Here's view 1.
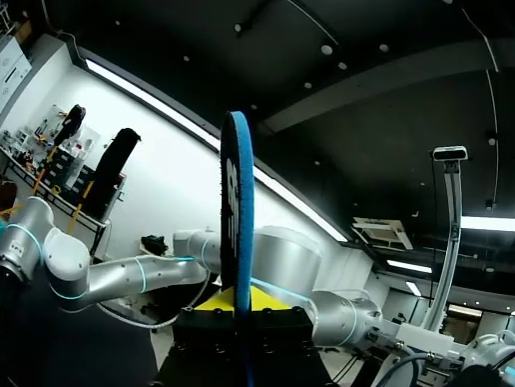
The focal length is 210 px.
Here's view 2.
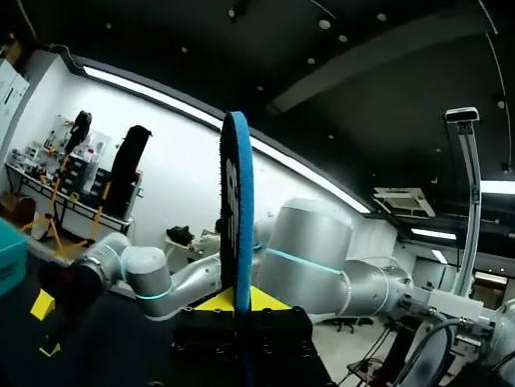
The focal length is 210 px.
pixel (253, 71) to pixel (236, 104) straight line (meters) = 0.6
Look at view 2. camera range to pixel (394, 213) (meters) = 3.8
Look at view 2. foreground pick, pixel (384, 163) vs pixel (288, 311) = pixel (288, 311)
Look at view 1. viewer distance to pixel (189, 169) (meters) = 3.1
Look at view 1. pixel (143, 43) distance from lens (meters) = 2.3
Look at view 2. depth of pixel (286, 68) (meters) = 2.4
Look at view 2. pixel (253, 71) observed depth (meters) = 2.7
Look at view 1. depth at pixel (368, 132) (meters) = 2.4
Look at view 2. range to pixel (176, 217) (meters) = 2.9
